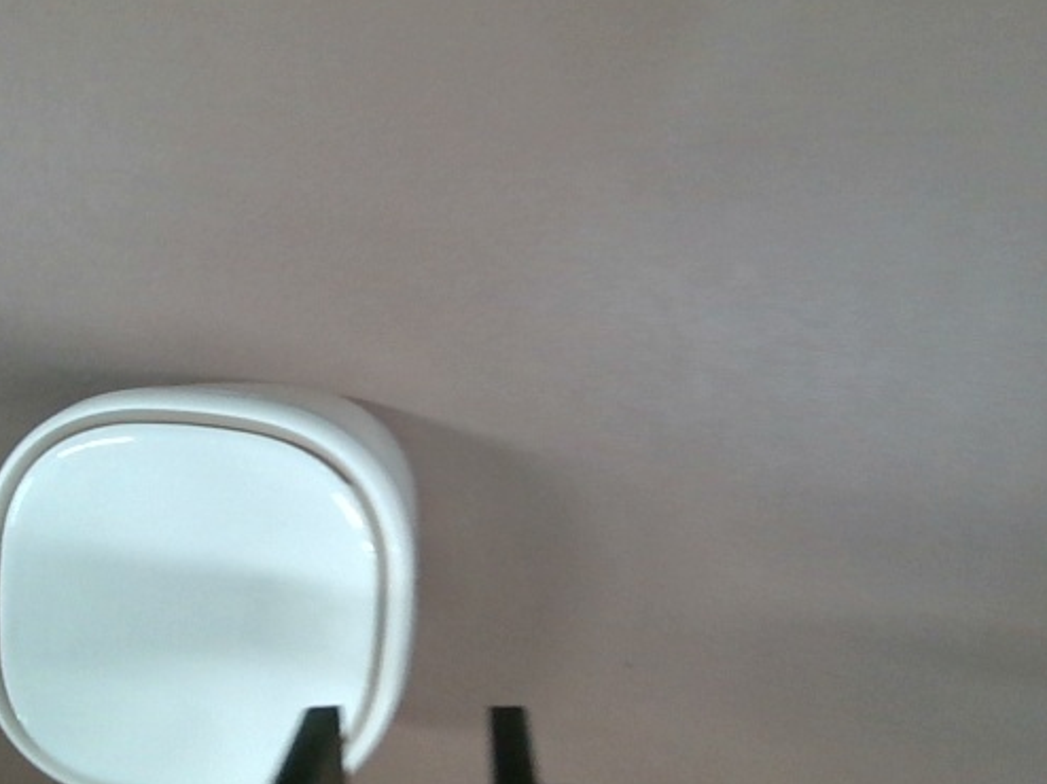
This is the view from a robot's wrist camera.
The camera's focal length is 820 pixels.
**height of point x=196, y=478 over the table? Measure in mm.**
131

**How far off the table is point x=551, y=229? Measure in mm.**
0

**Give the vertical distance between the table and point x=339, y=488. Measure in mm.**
130

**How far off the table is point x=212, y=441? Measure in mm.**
130

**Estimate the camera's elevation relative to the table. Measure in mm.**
369

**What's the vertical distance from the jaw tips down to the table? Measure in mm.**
223

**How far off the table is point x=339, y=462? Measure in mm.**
127

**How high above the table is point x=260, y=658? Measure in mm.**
131

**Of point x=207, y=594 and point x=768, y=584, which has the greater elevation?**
point x=207, y=594

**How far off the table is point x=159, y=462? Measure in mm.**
130

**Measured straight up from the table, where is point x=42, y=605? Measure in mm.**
131

